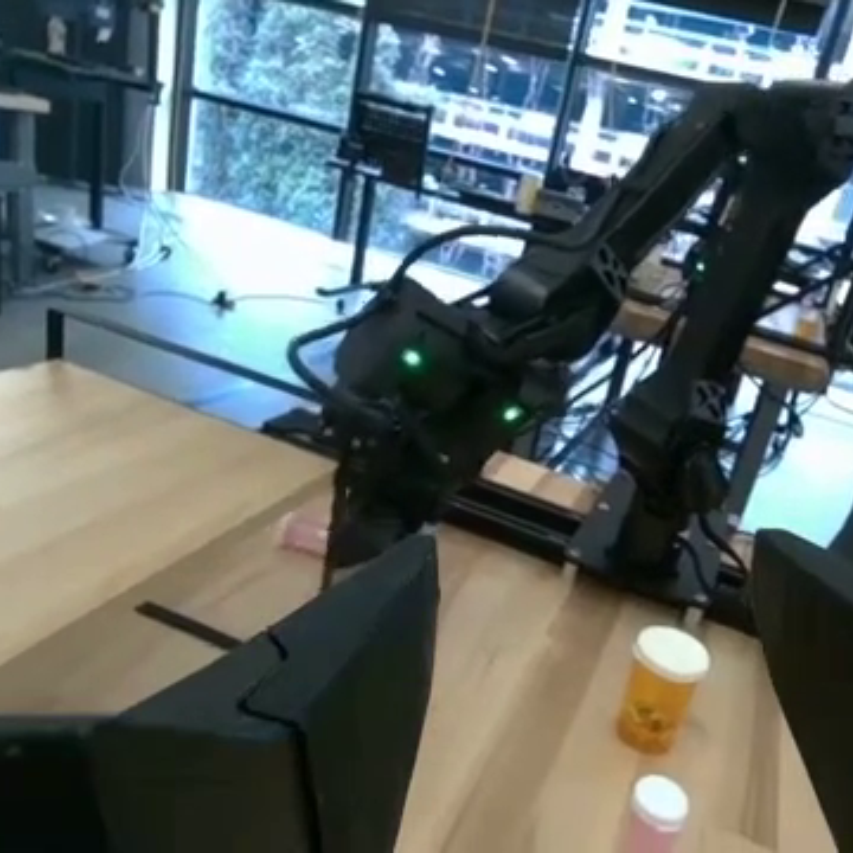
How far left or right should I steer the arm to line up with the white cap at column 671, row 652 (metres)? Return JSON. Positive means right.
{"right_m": 0.078}
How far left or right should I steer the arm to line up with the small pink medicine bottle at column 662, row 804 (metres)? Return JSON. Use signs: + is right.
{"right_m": 0.054}
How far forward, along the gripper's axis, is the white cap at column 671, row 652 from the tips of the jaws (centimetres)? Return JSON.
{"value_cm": 29.6}
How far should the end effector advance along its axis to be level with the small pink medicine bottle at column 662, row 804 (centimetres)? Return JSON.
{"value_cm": 18.0}
